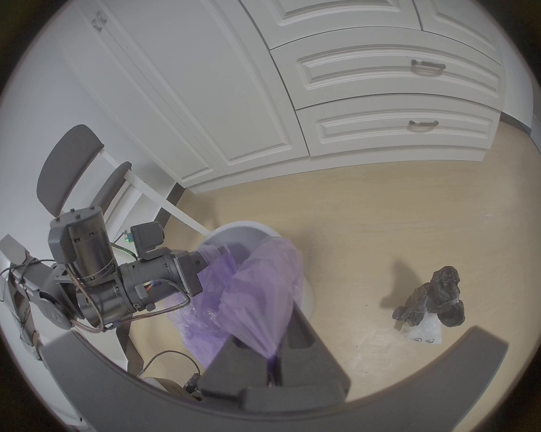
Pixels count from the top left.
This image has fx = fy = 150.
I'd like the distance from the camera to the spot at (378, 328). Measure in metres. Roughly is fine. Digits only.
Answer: 0.23
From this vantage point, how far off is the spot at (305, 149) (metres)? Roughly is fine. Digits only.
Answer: 0.49
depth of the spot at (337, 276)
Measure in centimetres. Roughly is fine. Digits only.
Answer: 34
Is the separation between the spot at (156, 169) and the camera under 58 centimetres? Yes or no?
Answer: no
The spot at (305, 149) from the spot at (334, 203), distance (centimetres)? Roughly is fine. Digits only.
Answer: 22
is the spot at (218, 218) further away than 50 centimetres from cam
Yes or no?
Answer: yes
